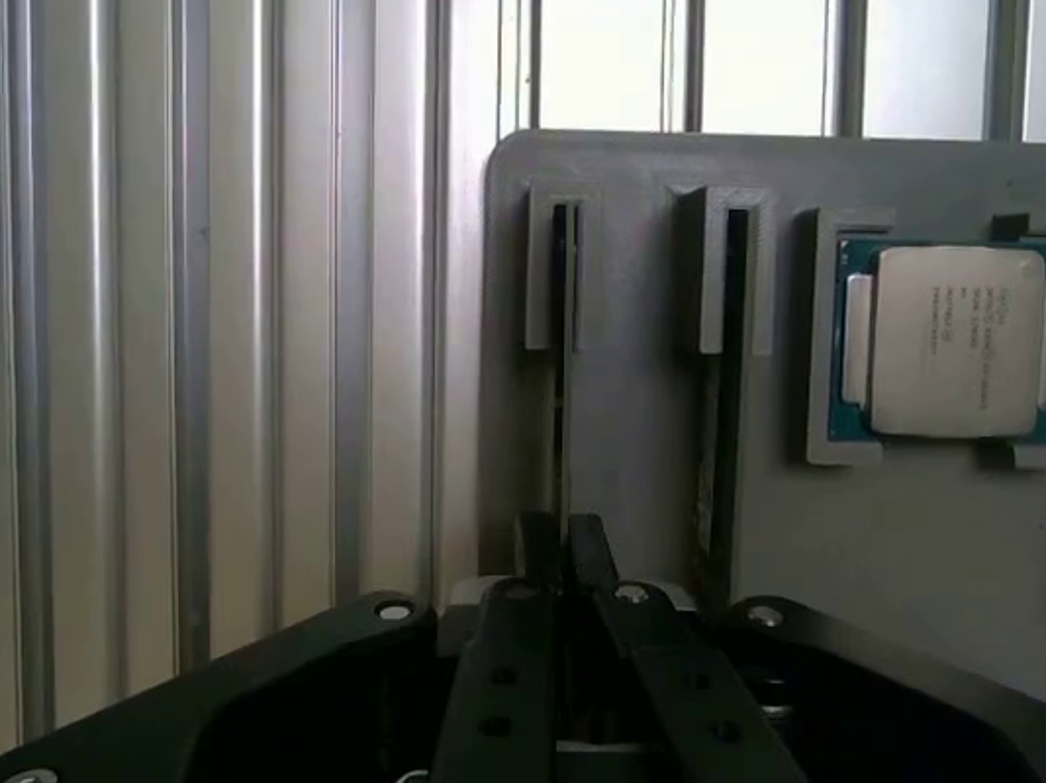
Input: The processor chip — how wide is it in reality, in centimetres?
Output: 3.9 cm
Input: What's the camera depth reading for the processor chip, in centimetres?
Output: 16.9 cm
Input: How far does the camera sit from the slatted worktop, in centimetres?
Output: 19.1 cm
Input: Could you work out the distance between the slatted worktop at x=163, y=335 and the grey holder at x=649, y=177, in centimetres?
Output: 12.5 cm
